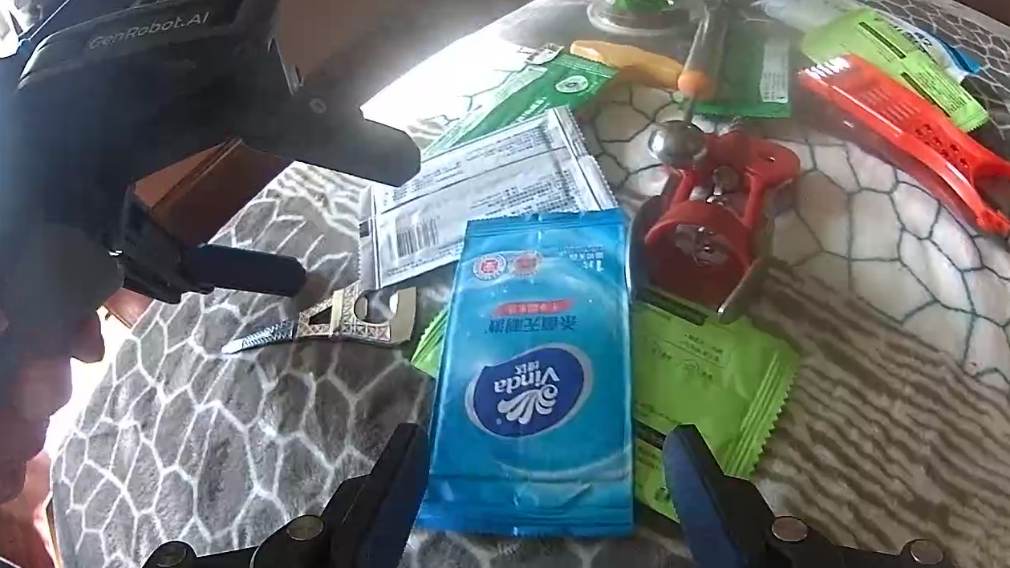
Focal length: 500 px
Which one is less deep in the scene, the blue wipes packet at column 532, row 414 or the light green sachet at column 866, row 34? blue wipes packet
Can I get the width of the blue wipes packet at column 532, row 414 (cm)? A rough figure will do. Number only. 6
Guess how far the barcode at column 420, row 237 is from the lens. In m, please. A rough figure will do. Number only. 0.21
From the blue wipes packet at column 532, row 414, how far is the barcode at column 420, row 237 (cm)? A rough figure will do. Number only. 10
